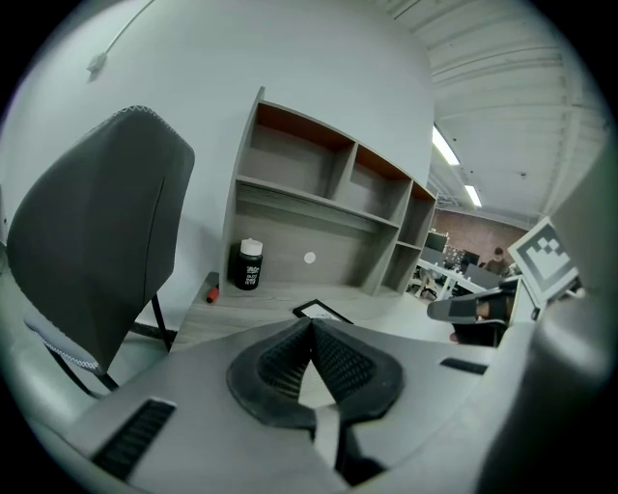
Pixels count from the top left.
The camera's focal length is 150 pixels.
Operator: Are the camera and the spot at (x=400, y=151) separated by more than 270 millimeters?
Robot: yep
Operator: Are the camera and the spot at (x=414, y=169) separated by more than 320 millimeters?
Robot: yep
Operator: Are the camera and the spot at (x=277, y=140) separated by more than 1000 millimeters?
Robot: nope
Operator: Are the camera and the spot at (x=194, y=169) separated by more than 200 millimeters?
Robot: yep
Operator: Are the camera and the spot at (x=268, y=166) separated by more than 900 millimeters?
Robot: nope
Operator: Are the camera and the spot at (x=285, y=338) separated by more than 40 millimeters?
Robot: yep
